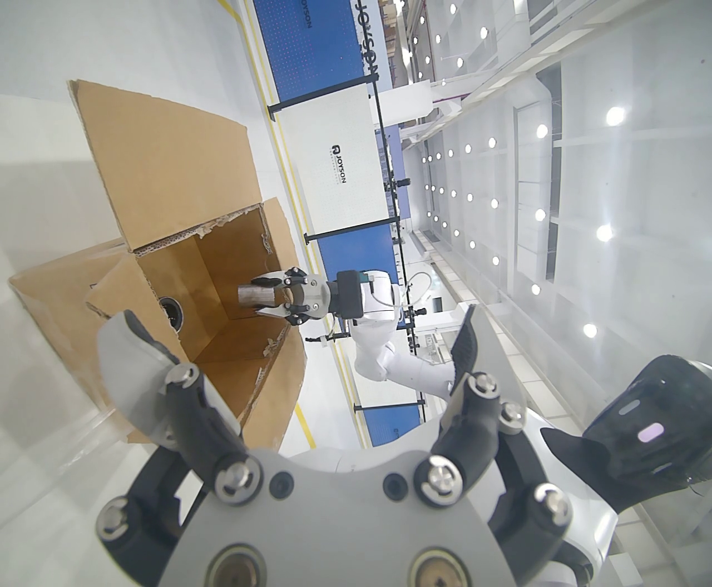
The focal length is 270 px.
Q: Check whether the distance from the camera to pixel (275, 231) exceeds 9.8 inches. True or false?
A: True.
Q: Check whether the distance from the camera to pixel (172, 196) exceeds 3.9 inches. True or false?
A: True.
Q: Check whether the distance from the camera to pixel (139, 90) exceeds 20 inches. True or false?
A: True.
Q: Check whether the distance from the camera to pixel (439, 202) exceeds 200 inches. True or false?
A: True.
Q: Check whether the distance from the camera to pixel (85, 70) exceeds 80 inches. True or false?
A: False.
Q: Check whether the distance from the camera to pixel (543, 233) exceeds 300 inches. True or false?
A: False.
